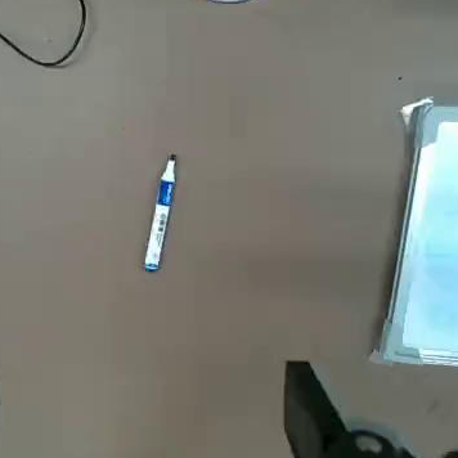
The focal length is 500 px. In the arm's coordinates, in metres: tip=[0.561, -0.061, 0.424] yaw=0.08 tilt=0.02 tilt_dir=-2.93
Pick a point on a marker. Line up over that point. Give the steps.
Marker: pixel (161, 214)
Spot straight below the gripper: (174, 203)
Gap right in the picture ≈ -0.014 m
Gap up in the picture ≈ -0.012 m
Picture right, in the arm's axes = (cos(yaw), sin(yaw)) = (cos(0.08), sin(0.08)) = (0.997, 0.080)
Picture up, in the arm's axes = (-sin(yaw), cos(yaw)) = (-0.080, 0.997)
Move = gap right · picture right + gap up · picture up = -0.014 · (0.997, 0.080) + (-0.012) · (-0.080, 0.997) = (-0.013, -0.013) m
Target = tip + move = (0.561, -0.061) + (-0.013, -0.013) = (0.548, -0.074) m
Length of the move = √((-0.013)² + (-0.013)²) = 0.018 m
Lined up already (within 0.02 m)? 0.018 < 0.02, so yes
